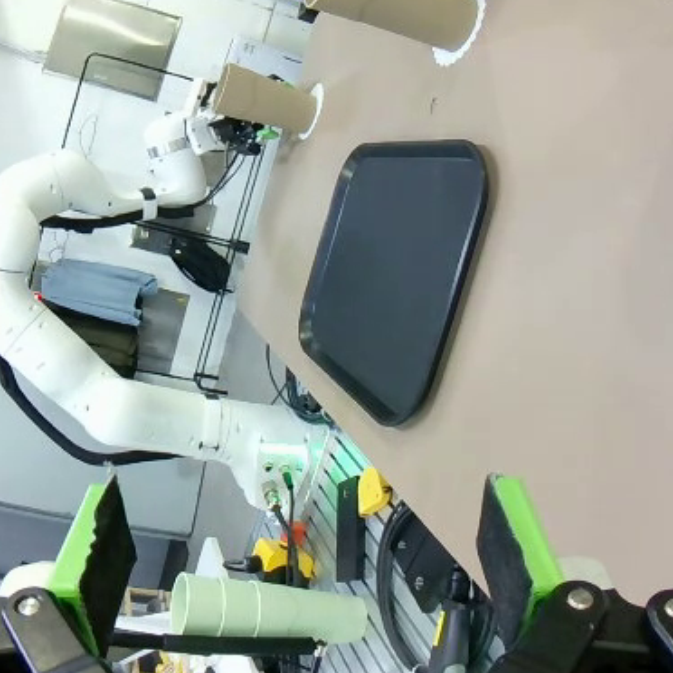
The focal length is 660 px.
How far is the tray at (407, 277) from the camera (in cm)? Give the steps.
True size ≈ 26.5 cm
Edge pixels: (355, 400), (430, 141)
Apparent size = sqrt((430 - 355)^2 + (400 - 141)^2) = 270 px
Distance = focal length * true size / apparent size = 660 * 26.5 / 270 = 64.8 cm
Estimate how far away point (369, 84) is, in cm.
82.2
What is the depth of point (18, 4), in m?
3.847
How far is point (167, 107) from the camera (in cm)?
420.6
